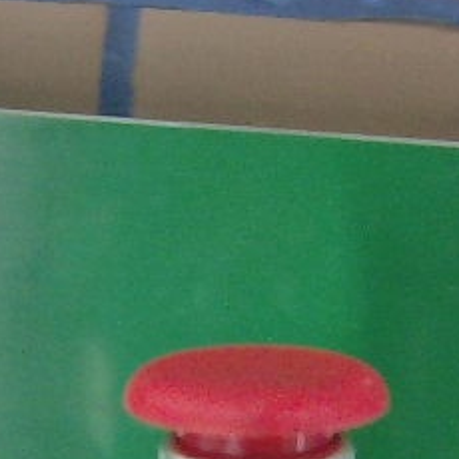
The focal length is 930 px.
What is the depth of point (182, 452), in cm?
15.0
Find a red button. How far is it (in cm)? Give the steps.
Pixel: (236, 404)
Edges: (126, 405), (388, 405)
Size in pixels = 388 − 126 = 262 px
Physical size ≈ 4.3 cm
Depth = focal length × physical size / size in pixels = 930 × 4.3 / 262 = 15.3 cm
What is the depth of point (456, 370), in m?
0.21
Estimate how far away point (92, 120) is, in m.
0.20
